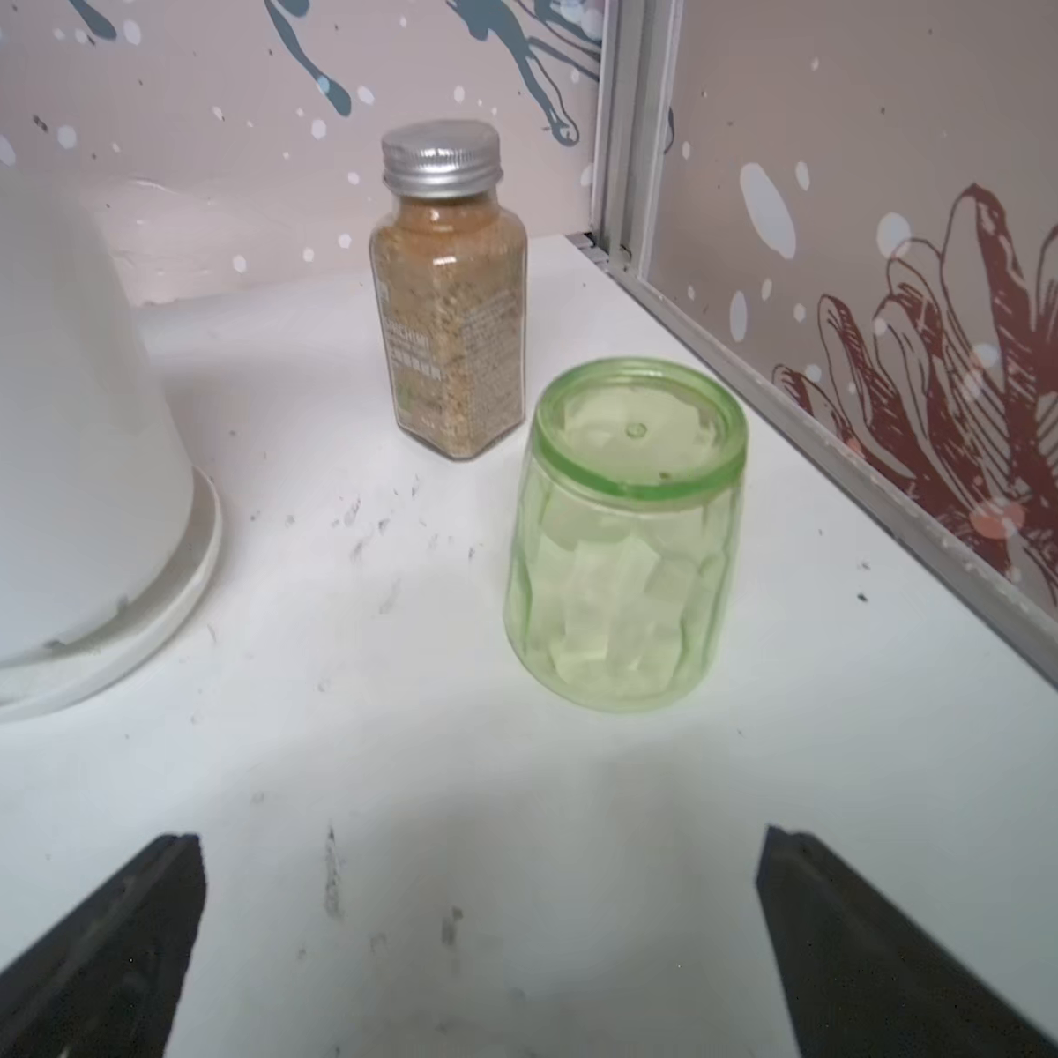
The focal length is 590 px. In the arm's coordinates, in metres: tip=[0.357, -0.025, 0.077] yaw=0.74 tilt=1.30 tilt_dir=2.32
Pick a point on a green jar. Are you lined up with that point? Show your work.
Green jar: pixel (625, 541)
Going straight down, the gripper lands at: (488, 979)
Gap right in the image ≈ 0.035 m
Gap up in the image ≈ 0.070 m
Image right, in the arm's axes = (cos(yaw), sin(yaw)) = (cos(0.74), sin(0.74)) = (0.738, 0.674)
Image up, in the arm's axes = (-sin(yaw), cos(yaw)) = (-0.674, 0.738)
Move = gap right * image right + gap up * image up = 0.035 * (0.738, 0.674) + 0.070 * (-0.674, 0.738) = (-0.021, 0.075) m
New position = tip + move = (0.357, -0.025) + (-0.021, 0.075) = (0.336, 0.050) m
Distance to move = sqrt((-0.021)^2 + 0.075^2) = 0.078 m
Lined up (within 0.02 m)? 0.078 >= 0.02, so no
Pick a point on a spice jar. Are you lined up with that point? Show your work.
Spice jar: pixel (449, 251)
Going straight down, the gripper lands at: (488, 979)
Gap right in the image ≈ -0.013 m
Gap up in the image ≈ 0.182 m
Image right, in the arm's axes = (cos(yaw), sin(yaw)) = (cos(0.74), sin(0.74)) = (0.738, 0.674)
Image up, in the arm's axes = (-sin(yaw), cos(yaw)) = (-0.674, 0.738)
Move = gap right * image right + gap up * image up = -0.013 * (0.738, 0.674) + 0.182 * (-0.674, 0.738) = (-0.132, 0.126) m
New position = tip + move = (0.357, -0.025) + (-0.132, 0.126) = (0.225, 0.101) m
Distance to move = sqrt((-0.132)^2 + 0.126^2) = 0.182 m
Lined up (within 0.02 m)? 0.182 >= 0.02, so no
